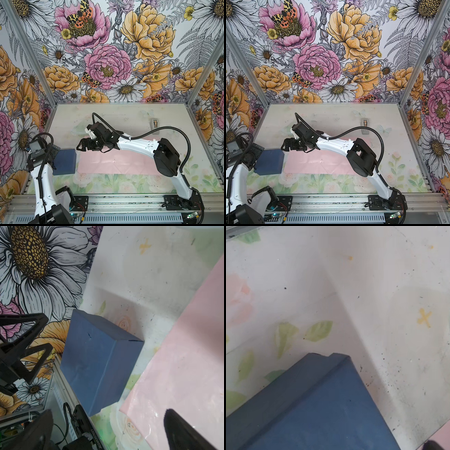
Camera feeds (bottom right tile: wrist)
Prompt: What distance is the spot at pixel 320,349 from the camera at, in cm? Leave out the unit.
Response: 22.2

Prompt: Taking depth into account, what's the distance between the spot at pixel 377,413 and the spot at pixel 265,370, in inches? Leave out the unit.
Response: 3.9

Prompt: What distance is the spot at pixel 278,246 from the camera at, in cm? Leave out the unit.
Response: 20.4

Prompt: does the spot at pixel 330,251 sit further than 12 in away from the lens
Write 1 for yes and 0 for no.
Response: 0

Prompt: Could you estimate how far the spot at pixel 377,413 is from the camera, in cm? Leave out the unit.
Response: 16.0

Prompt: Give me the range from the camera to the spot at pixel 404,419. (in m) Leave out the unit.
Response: 0.267

